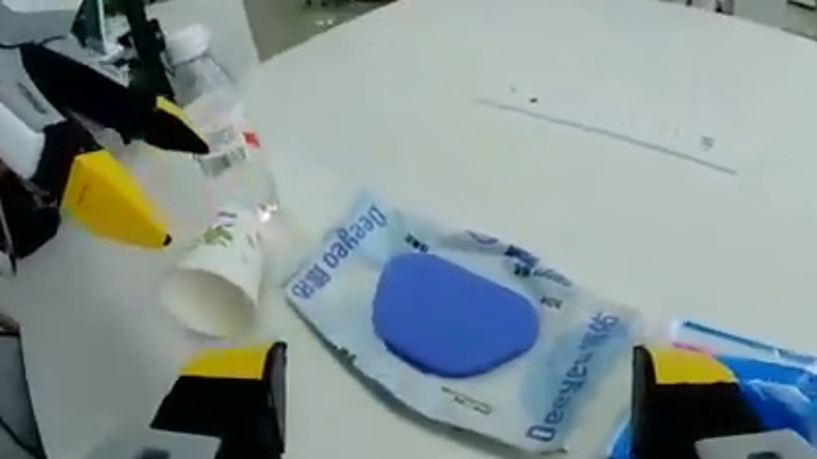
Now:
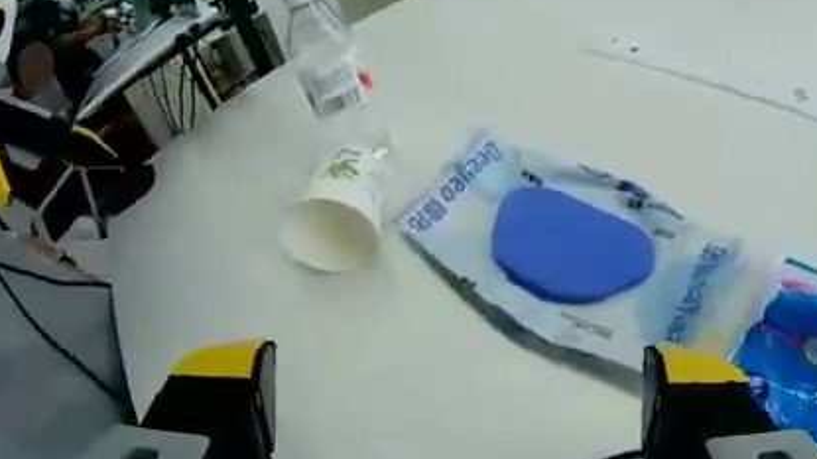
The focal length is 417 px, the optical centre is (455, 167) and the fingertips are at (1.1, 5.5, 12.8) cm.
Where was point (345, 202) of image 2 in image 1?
[216, 272]
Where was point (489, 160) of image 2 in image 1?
[373, 225]
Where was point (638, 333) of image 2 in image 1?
[520, 409]
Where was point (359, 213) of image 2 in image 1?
[231, 283]
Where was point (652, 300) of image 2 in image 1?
[536, 373]
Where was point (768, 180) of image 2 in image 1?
[667, 238]
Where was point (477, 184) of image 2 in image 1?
[360, 250]
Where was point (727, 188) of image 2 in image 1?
[622, 249]
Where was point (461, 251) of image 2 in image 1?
[342, 320]
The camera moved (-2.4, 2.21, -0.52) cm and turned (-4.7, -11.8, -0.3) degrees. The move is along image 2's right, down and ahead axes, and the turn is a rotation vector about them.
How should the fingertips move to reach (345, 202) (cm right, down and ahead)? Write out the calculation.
Same point in image 1: (216, 272)
Lens distortion: too large to triangulate
Depth by eye ≈ 25.0 cm
Right of the camera ≈ -6.8 cm
Down from the camera ≈ 2.2 cm
From the fingertips = (right, down, depth) − fingertips = (-6.8, 2.2, 25.0) − (1.1, 5.5, 12.8) = (-7.9, -3.3, 12.2) cm
Between the fingers? no
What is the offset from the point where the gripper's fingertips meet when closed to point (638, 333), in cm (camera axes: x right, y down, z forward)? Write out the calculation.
Same point in image 1: (520, 409)
Lens distortion: too large to triangulate
Depth by eye ≈ 19.1 cm
Right of the camera ≈ 9.6 cm
Down from the camera ≈ 8.7 cm
From the fingertips = (right, down, depth) − fingertips = (9.6, 8.7, 19.1) − (1.1, 5.5, 12.8) = (8.5, 3.2, 6.3) cm
Between the fingers? no
